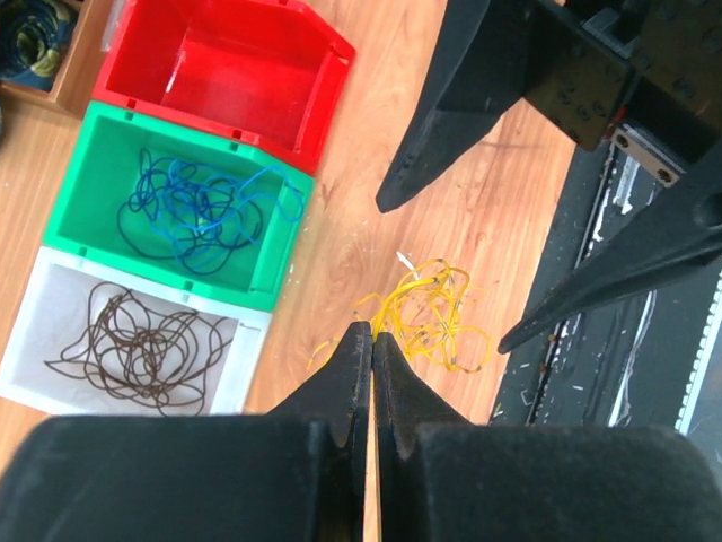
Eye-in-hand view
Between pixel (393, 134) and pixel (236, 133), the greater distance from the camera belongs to pixel (393, 134).
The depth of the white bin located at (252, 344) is 413 millimetres.
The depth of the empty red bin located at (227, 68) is 464 millimetres.
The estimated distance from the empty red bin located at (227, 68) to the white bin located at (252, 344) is 261 millimetres.
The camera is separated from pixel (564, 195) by 441 millimetres.
